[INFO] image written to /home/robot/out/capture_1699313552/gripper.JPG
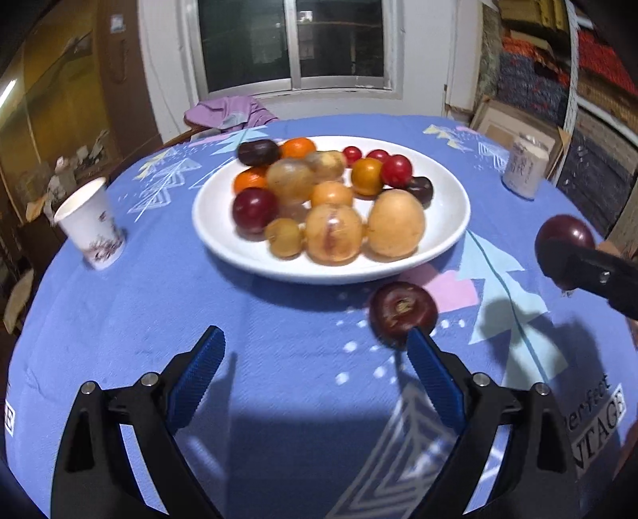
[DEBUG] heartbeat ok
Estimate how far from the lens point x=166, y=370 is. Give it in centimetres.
7.4
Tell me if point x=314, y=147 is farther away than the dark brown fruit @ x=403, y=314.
yes
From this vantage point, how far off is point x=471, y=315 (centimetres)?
14.8
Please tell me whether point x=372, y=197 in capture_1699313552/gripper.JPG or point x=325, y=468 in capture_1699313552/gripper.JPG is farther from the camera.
point x=372, y=197 in capture_1699313552/gripper.JPG
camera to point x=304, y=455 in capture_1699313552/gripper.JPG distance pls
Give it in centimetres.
9.8
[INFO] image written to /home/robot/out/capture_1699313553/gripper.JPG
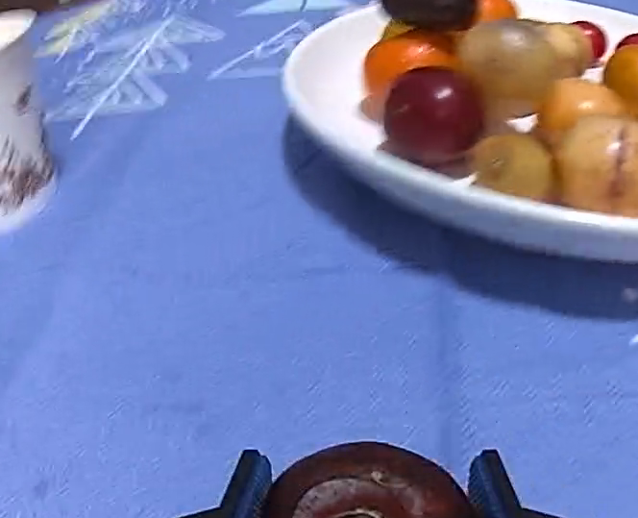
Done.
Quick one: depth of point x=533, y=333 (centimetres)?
17.2
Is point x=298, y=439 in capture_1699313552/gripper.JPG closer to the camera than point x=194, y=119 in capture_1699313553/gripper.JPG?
yes
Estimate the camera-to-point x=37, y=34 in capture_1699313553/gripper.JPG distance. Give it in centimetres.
48.4
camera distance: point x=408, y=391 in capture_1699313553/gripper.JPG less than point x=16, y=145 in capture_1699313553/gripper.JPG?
yes
